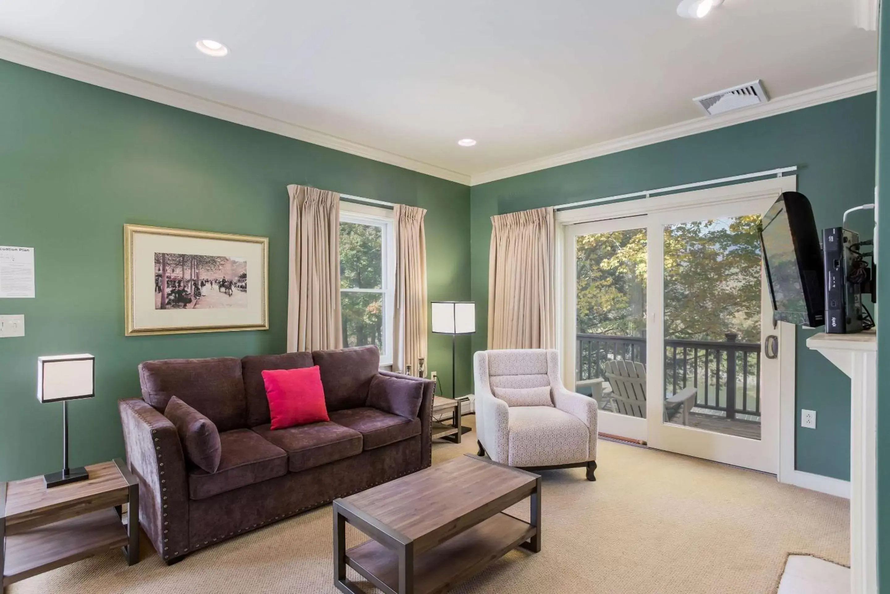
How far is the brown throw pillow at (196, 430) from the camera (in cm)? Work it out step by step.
Edge pixels: (173, 396), (215, 472)
Actual size ≈ 42.5 cm
Size in pixels = √((215 − 173)² + (472 − 396)²) = 87 px
Focal length ≈ 460 px
Distance = focal length × actual size / size in pixels = 460 × 42.5 / 87 = 224.7 cm
